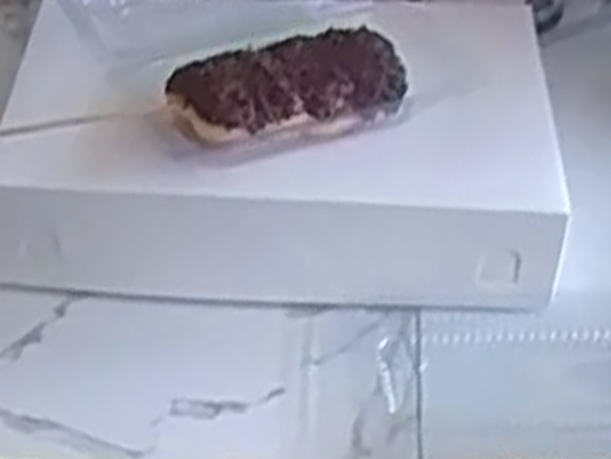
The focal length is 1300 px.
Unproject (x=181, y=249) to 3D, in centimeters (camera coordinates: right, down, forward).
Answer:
(-5.9, 0.9, 61.6)

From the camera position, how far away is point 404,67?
0.632 m

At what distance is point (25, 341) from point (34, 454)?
0.068 meters

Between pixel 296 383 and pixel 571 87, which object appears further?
pixel 571 87

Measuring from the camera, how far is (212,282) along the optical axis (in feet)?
2.025

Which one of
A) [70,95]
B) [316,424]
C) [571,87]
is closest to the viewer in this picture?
[316,424]

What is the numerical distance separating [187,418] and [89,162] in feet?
0.420

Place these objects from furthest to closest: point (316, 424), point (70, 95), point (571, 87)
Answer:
1. point (571, 87)
2. point (70, 95)
3. point (316, 424)

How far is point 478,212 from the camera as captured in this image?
600mm

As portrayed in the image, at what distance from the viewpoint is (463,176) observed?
60.7cm

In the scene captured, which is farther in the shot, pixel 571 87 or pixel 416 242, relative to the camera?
pixel 571 87

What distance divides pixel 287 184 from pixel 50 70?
136 mm

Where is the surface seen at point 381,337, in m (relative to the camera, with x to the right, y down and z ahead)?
(0.035, 0.050, 0.598)

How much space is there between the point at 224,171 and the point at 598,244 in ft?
1.250

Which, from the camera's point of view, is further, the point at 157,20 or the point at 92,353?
the point at 157,20

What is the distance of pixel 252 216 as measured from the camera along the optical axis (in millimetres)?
611

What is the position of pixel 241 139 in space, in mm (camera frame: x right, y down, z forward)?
(-29, -40, 589)

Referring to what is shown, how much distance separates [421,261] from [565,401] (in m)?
0.090

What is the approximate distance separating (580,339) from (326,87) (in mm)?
166

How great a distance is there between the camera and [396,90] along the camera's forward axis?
0.626 m

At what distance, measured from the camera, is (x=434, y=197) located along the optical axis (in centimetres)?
60.7

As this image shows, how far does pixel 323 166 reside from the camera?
61.7 centimetres

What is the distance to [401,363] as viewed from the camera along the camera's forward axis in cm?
59.3
